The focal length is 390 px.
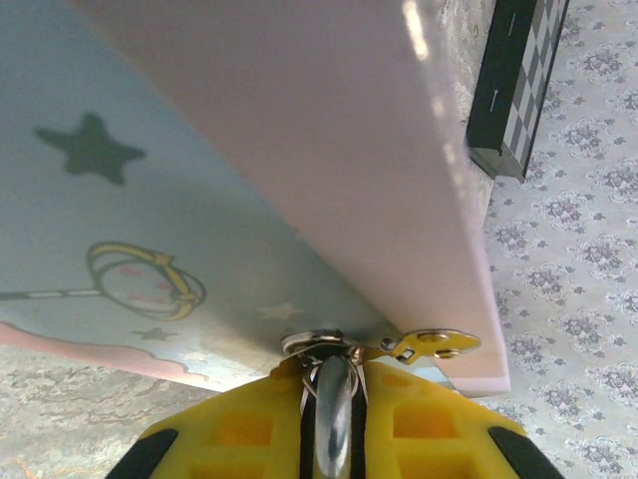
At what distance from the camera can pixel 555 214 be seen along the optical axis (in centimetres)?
61.9

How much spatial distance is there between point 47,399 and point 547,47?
0.599m

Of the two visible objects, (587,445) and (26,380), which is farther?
(587,445)

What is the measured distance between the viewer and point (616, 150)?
0.580 meters

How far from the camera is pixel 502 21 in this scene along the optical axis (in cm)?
41.0

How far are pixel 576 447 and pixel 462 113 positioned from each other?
53.7cm

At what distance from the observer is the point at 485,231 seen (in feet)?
2.209

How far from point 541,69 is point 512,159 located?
0.421 ft

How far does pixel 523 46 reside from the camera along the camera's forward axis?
1.305 feet

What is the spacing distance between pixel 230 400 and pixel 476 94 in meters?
0.439

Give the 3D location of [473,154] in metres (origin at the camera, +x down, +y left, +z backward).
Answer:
(-0.098, -0.171, -0.447)

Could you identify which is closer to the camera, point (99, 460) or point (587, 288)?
point (99, 460)

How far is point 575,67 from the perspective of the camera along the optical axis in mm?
614

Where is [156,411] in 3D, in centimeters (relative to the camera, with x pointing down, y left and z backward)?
(7.6, 7.5, -17.2)

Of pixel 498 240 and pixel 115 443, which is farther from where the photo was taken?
pixel 498 240

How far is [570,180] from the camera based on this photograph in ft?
2.000

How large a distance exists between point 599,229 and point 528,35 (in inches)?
13.38

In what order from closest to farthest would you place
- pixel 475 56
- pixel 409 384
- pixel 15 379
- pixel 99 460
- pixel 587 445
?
pixel 409 384, pixel 15 379, pixel 99 460, pixel 475 56, pixel 587 445

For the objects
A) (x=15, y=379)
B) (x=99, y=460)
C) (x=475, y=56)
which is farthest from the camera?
(x=475, y=56)

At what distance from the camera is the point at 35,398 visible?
130 mm

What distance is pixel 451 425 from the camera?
6.7cm

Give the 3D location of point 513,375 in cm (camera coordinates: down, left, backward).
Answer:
(22.2, -31.1, -63.5)

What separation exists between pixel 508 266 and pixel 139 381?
24.54 inches
